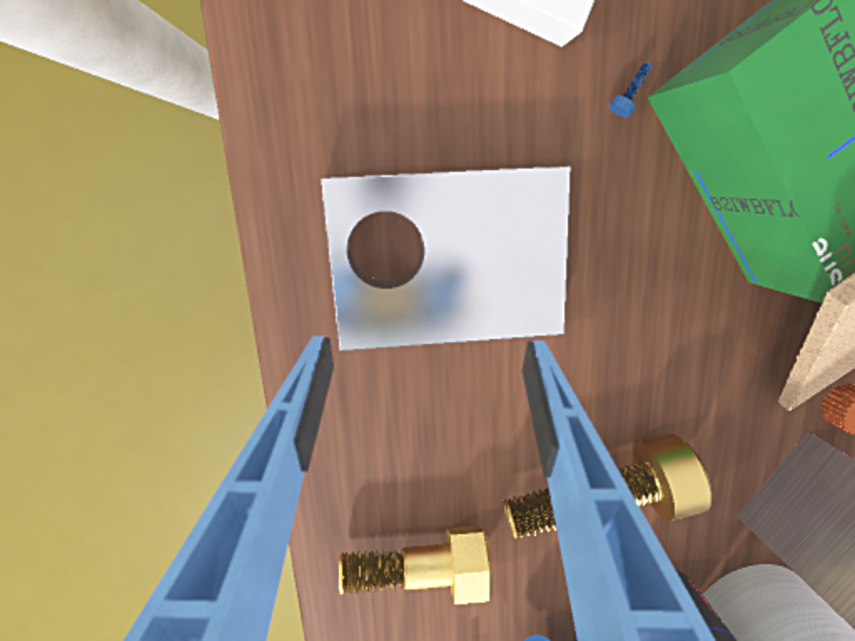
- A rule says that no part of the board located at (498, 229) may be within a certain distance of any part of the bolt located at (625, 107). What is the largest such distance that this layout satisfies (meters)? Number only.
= 0.031
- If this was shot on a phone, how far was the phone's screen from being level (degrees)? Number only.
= 17
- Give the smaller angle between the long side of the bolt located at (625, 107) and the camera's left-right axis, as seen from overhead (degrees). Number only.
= 61
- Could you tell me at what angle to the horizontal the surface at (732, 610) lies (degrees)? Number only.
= 90
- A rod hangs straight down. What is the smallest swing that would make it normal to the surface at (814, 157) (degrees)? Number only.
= 0
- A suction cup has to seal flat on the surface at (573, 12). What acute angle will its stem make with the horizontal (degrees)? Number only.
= 89
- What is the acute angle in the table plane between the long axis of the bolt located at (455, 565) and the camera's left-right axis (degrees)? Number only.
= 1
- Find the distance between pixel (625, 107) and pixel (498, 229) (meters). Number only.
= 0.071
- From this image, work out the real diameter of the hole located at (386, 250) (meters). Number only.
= 0.032
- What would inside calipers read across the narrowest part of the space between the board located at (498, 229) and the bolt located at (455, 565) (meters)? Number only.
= 0.102
